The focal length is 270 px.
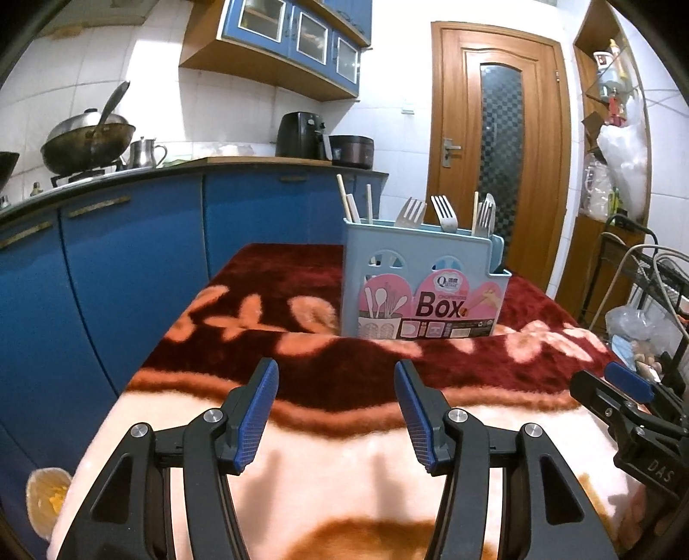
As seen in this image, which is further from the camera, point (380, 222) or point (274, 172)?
point (274, 172)

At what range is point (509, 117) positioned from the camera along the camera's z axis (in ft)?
3.388

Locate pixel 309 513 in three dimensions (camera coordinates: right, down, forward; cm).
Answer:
(-1.6, 11.7, 10.6)

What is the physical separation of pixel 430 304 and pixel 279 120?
1543mm

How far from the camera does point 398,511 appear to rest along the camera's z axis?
10.7 cm

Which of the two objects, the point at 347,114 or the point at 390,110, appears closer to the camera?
the point at 390,110

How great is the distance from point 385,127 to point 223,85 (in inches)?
39.54

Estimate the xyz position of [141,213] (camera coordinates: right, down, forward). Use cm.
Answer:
(-44.2, -18.1, 45.6)

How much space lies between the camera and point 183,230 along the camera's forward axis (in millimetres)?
574

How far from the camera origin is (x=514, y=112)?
1000 millimetres

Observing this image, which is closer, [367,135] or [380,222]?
[380,222]

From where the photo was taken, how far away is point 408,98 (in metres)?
1.270

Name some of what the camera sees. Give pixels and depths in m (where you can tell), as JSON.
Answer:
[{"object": "black air fryer", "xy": [301, 135], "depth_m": 1.103}, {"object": "metal kettle", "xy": [146, 153], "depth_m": 0.679}, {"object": "wok", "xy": [85, 140]}, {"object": "blanket", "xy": [301, 469], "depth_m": 0.133}]

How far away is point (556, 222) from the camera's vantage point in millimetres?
1105

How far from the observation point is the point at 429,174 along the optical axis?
1.412 meters

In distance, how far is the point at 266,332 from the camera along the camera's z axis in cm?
25.8

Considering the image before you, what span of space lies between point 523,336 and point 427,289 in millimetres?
152

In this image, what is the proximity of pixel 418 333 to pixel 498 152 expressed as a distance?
4.884ft
